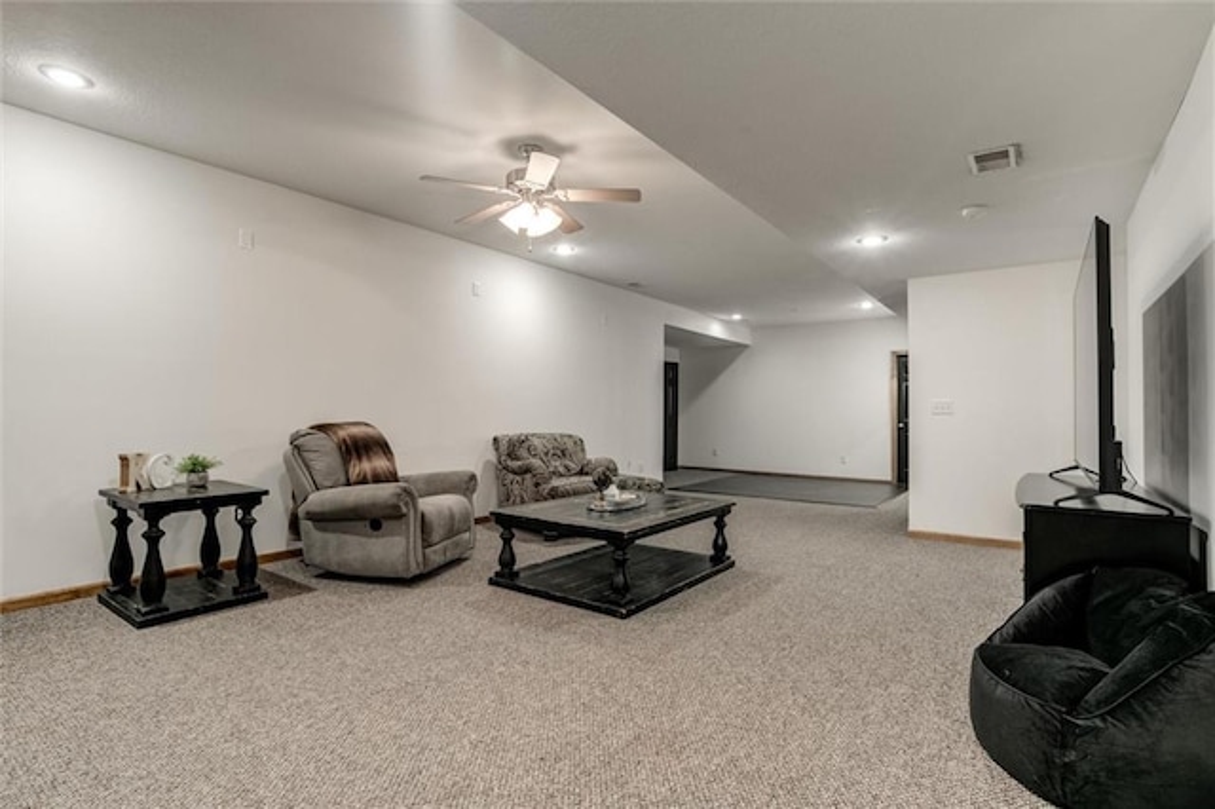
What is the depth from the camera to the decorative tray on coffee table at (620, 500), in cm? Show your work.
Edges: (586, 507), (646, 500)
Real size across the line of sight ~ 38.4 cm
Apparent size = sqrt((646 - 586)**2 + (507 - 500)**2) = 60 px
Focal length ~ 610 px
Distance from the camera = focal length * real size / apparent size = 610 * 38.4 / 60 = 390.4 cm
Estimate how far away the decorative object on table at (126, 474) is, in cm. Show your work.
Edges: (126, 453), (126, 492)
Real size across the line of sight ~ 21.1 cm
Apparent size = 492 - 453 = 39 px
Distance from the camera = focal length * real size / apparent size = 610 * 21.1 / 39 = 330.0 cm
